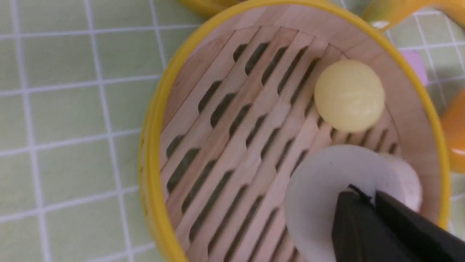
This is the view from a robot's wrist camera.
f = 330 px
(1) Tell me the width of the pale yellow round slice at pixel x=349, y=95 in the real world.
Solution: 2.0 in
